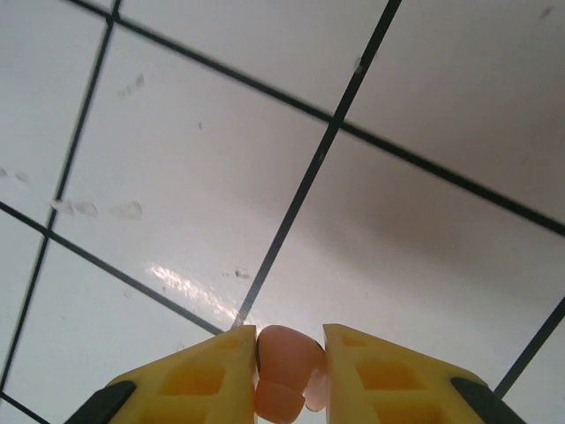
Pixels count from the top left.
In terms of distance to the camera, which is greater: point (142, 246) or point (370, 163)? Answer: The more distant is point (142, 246).
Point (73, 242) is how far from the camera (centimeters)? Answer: Looks like 16.1 cm.
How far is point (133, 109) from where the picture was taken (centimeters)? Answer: About 14.3 cm from the camera.
